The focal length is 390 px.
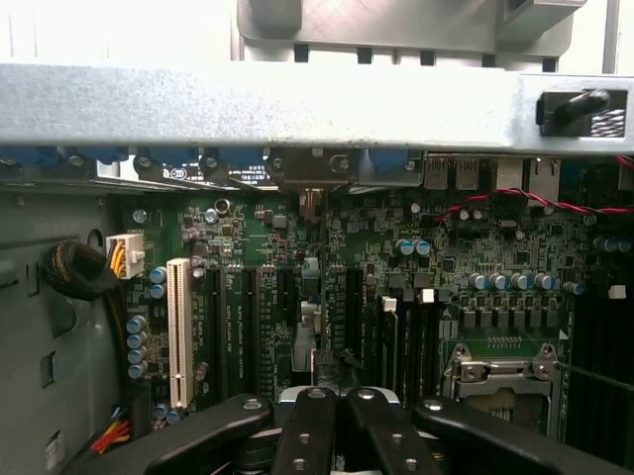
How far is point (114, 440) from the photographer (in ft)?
0.667

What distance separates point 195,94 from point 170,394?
7.73 inches

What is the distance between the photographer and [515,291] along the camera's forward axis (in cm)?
23.8

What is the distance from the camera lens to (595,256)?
9.41 inches

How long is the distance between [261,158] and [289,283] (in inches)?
5.03

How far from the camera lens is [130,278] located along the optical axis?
0.231 metres

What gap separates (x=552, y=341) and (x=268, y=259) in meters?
0.184

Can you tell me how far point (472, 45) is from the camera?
24.1cm

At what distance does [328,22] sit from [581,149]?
0.647 ft

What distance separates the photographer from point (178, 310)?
22.2 centimetres

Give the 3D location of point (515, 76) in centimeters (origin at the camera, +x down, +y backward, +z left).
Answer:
(-3.4, -8.0, -4.1)

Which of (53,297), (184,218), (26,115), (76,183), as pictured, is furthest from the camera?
(184,218)

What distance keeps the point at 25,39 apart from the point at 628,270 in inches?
15.47

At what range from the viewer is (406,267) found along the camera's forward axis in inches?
9.25

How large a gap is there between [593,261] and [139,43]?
0.310m

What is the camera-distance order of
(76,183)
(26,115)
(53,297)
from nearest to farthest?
(26,115)
(76,183)
(53,297)

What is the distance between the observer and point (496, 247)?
23.6cm

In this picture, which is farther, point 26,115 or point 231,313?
point 231,313

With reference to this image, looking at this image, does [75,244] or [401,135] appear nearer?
[401,135]

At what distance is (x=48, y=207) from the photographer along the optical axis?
0.561ft

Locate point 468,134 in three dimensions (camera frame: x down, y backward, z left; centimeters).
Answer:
(-2.2, -8.1, -3.2)

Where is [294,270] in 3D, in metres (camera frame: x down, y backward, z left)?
(0.017, -0.232, 0.013)

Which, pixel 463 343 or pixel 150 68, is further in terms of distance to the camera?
pixel 463 343
